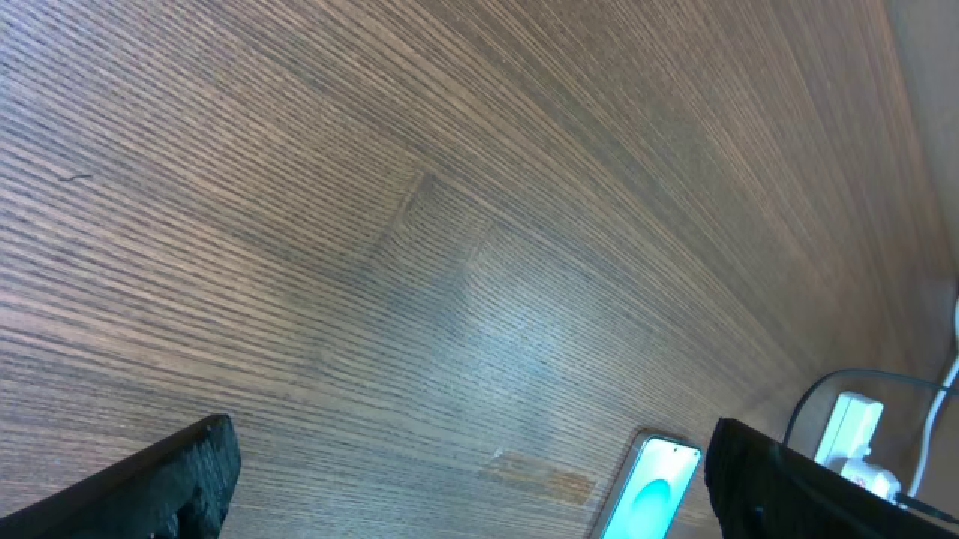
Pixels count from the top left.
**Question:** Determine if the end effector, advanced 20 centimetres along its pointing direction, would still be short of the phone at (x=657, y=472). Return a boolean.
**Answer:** false

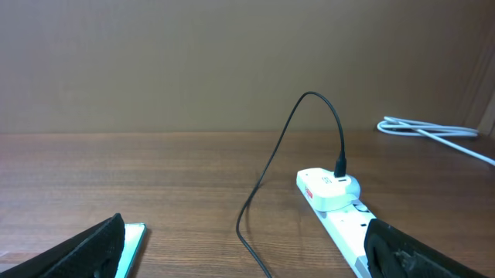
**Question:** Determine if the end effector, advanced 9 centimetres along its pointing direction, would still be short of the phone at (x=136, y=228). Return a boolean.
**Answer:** true

